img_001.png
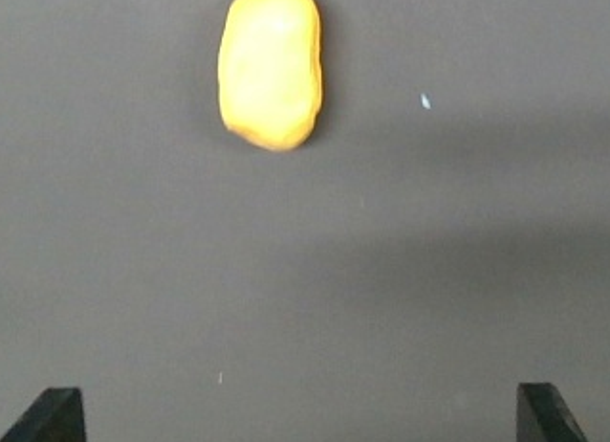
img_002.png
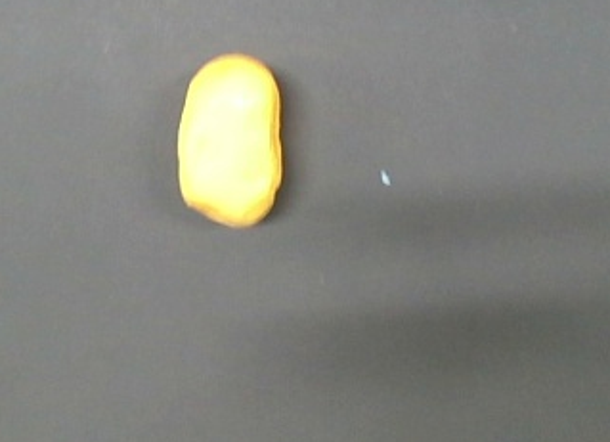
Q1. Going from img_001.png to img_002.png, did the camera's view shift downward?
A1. no

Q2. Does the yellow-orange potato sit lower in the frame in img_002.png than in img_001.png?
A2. yes

